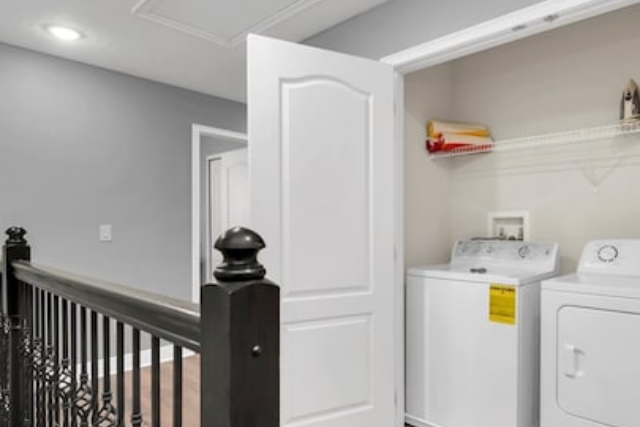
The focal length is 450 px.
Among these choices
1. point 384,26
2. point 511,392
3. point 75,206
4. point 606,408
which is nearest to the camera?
point 606,408

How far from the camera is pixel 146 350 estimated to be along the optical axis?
3.80 metres

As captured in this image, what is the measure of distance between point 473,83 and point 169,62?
223 centimetres

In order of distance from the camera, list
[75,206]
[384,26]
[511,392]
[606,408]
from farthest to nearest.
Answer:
[75,206]
[384,26]
[511,392]
[606,408]

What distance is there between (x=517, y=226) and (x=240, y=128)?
281 cm

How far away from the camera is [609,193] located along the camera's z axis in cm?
235

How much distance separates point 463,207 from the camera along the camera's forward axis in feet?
9.87

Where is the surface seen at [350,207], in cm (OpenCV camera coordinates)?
(16, -2, 226)

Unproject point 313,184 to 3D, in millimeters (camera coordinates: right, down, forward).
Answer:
(-19, -136, 2181)

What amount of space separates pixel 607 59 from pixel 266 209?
6.77 ft

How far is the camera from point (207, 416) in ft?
2.10

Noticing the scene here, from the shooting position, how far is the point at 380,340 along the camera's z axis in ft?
7.59

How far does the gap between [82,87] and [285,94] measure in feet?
7.17

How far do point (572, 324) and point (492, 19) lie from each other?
1.41 meters

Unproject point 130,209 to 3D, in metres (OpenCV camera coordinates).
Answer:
(-1.50, -0.02, 3.78)

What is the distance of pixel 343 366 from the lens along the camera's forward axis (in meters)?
2.22

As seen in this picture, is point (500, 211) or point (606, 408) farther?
point (500, 211)

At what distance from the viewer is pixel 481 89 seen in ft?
9.87

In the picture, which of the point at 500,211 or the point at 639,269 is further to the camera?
the point at 500,211

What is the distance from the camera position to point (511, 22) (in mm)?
1904

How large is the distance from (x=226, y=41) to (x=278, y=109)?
1.22 metres

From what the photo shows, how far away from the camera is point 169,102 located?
4.04 meters
